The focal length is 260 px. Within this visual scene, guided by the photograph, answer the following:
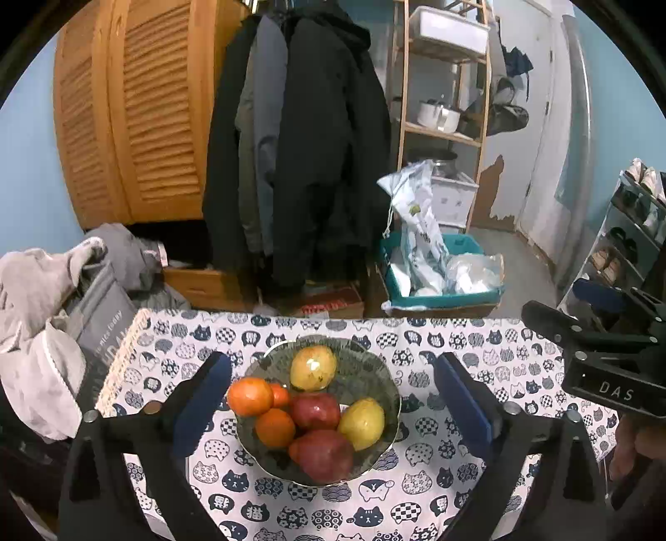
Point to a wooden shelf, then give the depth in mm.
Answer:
(444, 135), 654 mm

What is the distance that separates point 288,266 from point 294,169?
23.7cm

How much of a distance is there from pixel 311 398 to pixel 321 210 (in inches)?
16.52

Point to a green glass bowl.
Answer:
(381,385)

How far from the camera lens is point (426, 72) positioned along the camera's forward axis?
71.7 centimetres

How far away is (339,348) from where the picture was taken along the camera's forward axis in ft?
1.487

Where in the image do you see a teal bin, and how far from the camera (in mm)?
(441,271), 657 mm

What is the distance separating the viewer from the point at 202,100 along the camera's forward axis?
0.453 metres

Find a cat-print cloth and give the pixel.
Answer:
(437,491)

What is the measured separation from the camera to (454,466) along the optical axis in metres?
0.278

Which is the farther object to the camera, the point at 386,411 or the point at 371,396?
the point at 371,396

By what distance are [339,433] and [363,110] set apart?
63.3cm

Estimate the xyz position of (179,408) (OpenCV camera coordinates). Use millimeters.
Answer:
(-53, 44, 69)

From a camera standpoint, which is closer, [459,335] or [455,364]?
[455,364]

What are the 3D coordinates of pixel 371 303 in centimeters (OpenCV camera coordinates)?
(12.6, 7.0, 78.9)

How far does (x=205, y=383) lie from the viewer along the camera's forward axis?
88 millimetres

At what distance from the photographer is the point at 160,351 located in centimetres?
40.6

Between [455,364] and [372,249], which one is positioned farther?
[372,249]

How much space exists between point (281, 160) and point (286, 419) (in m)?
0.479

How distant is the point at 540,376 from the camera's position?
1.292ft

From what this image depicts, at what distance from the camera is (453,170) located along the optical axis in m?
0.803
